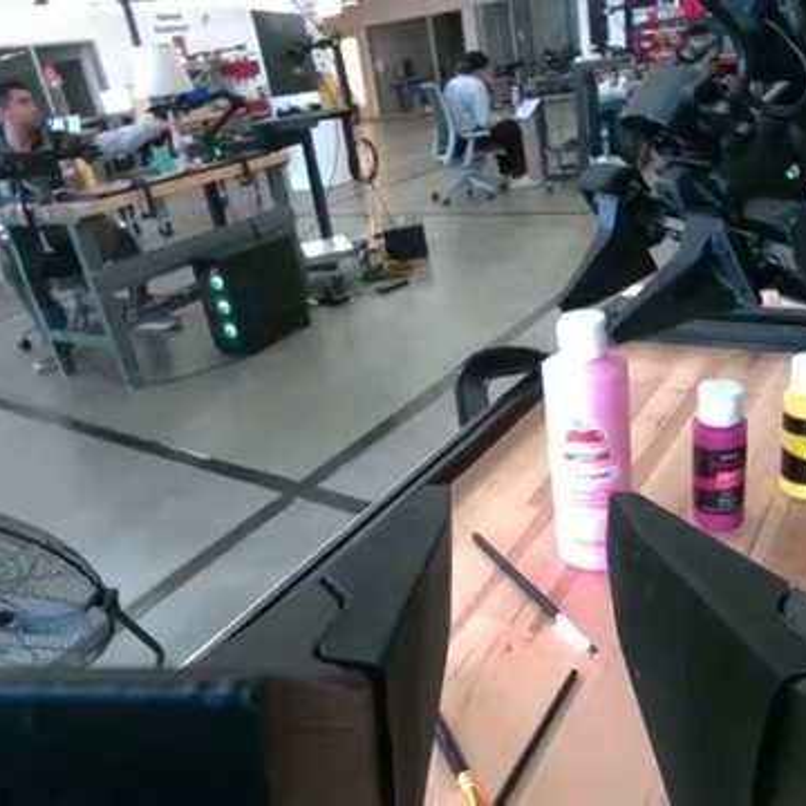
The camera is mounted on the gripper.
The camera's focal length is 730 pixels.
> Is the tall pink squeeze bottle at [587, 370] past the 19 centimeters mark from the gripper's fingertips when measured in a straight line? Yes or no?
yes
> Would the small magenta bottle at [722, 439] be close enough for the gripper if its fingertips can move just 16 centimeters? Yes or no?
no
